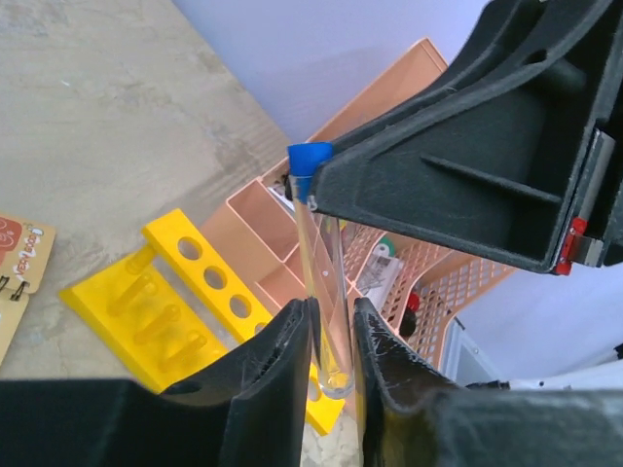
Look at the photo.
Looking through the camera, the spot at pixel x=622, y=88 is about 5.1 inches away.
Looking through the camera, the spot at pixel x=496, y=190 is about 5.0 inches away.
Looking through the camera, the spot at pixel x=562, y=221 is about 4.9 inches away.
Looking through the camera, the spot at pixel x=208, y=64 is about 26.6 inches away.
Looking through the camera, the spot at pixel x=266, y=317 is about 14.6 inches away.
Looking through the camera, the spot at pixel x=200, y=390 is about 2.8 inches away.
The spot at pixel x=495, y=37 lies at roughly 5.7 inches from the camera.
